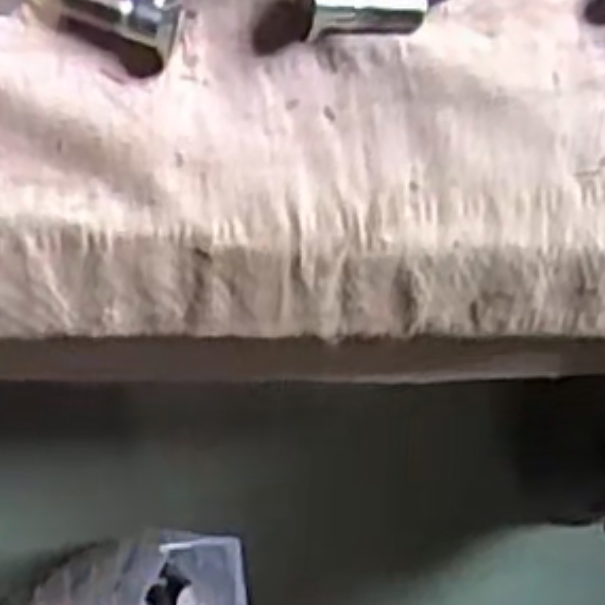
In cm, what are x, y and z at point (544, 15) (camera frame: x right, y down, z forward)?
(7.1, -8.3, 38.3)

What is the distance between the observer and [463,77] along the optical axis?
1.209ft

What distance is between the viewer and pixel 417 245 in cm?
36.7

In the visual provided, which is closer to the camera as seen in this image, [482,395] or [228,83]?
[228,83]

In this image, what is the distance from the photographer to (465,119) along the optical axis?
0.369m

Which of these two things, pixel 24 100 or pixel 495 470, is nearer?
pixel 24 100

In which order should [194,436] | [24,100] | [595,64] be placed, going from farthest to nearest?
[194,436]
[595,64]
[24,100]

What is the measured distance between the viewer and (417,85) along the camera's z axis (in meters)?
0.368

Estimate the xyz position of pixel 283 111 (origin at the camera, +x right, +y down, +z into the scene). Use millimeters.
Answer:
(-6, -54, 365)

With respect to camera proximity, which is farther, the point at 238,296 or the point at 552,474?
the point at 552,474

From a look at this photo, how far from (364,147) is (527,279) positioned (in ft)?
0.211

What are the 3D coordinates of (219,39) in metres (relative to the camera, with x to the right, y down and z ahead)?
(-0.024, -0.075, 0.367)

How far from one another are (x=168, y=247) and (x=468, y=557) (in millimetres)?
376

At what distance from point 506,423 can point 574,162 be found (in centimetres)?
31.4

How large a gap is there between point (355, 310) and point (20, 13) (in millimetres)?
129

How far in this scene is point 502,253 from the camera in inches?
14.71

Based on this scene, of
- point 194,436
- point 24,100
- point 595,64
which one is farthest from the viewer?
point 194,436

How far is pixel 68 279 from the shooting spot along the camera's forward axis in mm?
354

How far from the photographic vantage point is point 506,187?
371 millimetres

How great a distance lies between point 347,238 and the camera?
362mm

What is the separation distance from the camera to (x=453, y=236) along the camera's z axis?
36.8cm

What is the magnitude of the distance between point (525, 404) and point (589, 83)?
1.015 ft

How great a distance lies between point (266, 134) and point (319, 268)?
4.1cm
